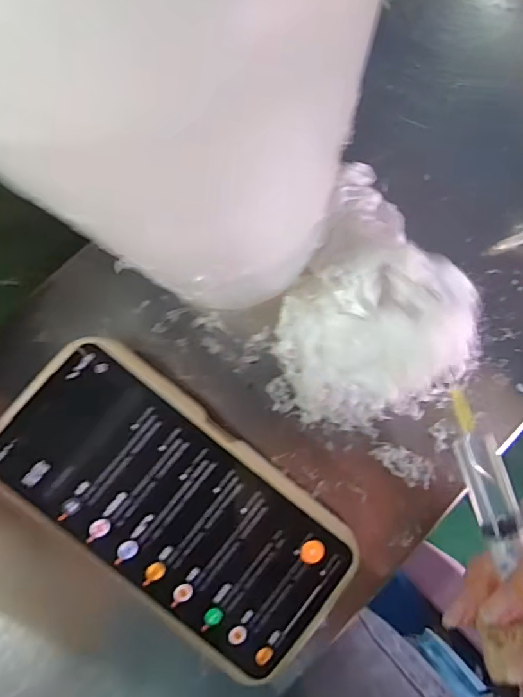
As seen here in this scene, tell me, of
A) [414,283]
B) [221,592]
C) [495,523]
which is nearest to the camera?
[495,523]

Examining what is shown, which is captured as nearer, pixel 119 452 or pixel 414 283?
pixel 414 283

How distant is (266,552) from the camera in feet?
0.800

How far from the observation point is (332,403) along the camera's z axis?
260 millimetres

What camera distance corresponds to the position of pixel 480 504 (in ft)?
0.635

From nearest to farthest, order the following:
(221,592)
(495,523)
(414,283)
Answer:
(495,523) < (414,283) < (221,592)

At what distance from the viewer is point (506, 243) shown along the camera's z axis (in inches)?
9.99

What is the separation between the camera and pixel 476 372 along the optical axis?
0.260 metres

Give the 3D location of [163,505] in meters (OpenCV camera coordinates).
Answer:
(-0.042, 0.072, 0.245)

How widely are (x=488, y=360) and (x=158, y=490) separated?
0.183m

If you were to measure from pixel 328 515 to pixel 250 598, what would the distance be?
51 mm

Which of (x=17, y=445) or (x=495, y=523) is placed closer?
(x=495, y=523)

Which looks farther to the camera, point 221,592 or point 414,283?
point 221,592

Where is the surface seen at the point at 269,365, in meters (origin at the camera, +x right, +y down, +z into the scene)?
(0.007, 0.008, 0.266)

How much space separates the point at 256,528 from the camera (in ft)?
0.800

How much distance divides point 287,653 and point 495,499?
4.98 inches

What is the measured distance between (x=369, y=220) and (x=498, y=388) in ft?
0.390

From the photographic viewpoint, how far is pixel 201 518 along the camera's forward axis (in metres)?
0.245

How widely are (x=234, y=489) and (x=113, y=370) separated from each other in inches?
3.14

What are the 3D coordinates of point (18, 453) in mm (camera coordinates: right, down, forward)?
(-106, 46, 247)

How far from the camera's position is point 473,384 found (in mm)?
261

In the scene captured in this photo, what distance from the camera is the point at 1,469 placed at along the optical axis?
0.246m

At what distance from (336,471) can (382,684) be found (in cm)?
22.1
